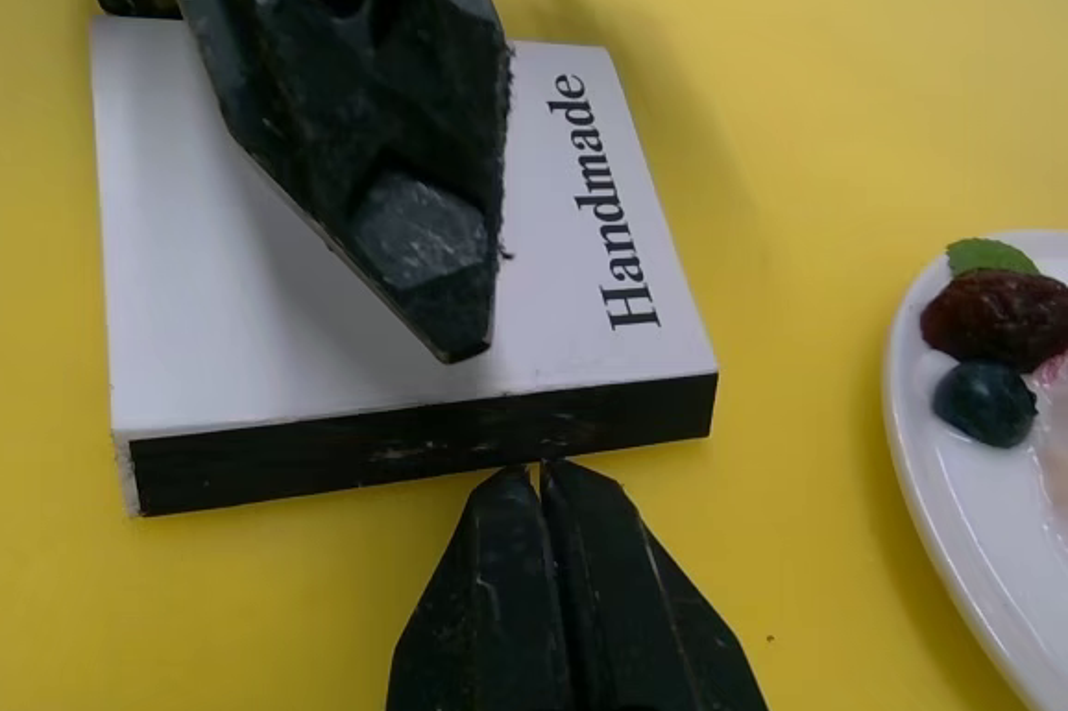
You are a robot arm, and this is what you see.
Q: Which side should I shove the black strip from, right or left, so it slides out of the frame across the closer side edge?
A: Right.
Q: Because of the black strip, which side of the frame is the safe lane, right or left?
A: Right.
